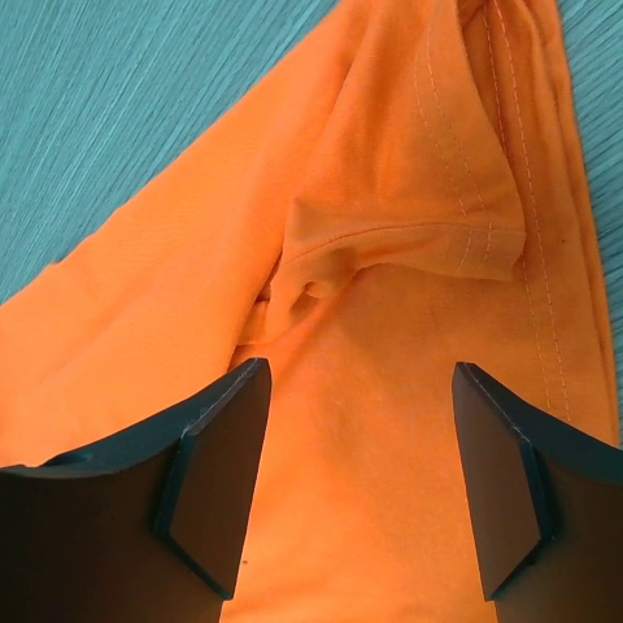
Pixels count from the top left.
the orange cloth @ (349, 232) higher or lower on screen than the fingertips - higher
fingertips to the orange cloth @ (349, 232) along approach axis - 3.4 cm
